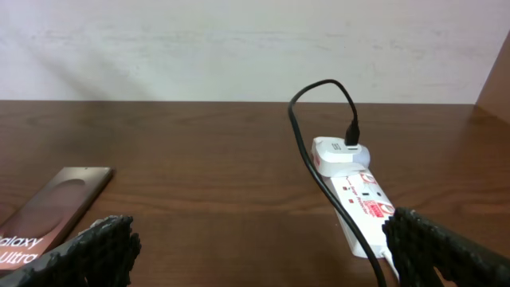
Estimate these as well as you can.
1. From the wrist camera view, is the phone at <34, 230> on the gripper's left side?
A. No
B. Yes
B.
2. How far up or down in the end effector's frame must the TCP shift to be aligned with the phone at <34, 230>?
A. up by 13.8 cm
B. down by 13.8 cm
B.
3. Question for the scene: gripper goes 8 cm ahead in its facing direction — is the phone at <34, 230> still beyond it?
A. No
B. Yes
B.
